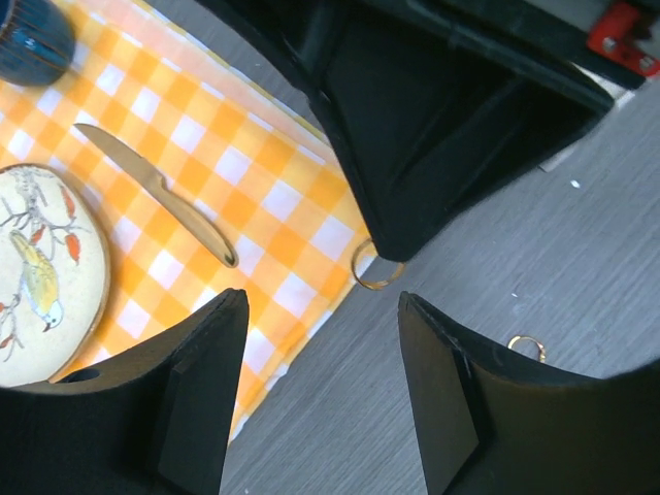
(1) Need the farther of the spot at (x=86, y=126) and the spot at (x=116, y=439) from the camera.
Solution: the spot at (x=86, y=126)
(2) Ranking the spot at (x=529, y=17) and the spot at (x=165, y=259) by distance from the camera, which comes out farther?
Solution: the spot at (x=165, y=259)
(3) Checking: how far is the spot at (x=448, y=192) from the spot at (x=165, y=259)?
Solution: 27.5 cm
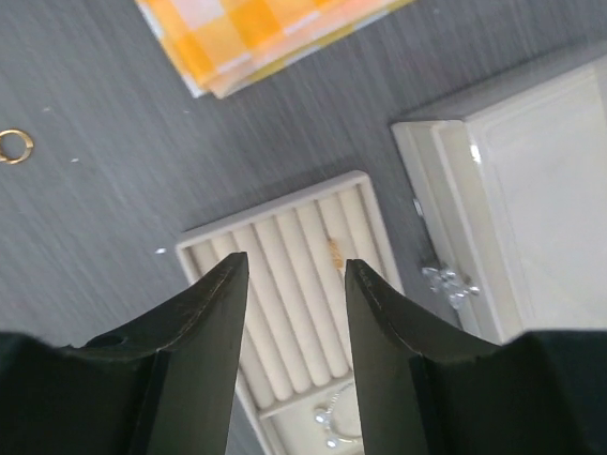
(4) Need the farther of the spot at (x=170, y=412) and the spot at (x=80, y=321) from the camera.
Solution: the spot at (x=80, y=321)
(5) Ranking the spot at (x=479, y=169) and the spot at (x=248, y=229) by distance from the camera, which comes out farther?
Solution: the spot at (x=248, y=229)
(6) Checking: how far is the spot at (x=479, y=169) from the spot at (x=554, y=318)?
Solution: 16.6 cm
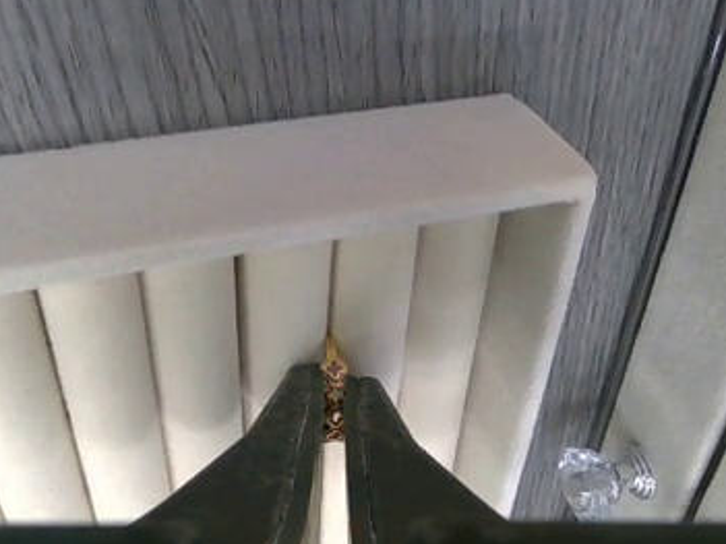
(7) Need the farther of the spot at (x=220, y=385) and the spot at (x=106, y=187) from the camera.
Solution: the spot at (x=220, y=385)
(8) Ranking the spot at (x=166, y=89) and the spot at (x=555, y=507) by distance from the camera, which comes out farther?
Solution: the spot at (x=555, y=507)
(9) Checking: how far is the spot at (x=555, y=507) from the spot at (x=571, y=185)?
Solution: 14.4 cm
